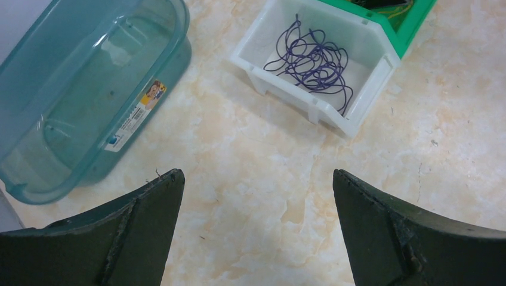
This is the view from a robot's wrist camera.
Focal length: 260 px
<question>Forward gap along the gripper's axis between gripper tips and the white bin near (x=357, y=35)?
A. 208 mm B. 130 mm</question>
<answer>A</answer>
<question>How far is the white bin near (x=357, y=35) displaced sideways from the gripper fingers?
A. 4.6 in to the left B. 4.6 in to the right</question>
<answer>B</answer>
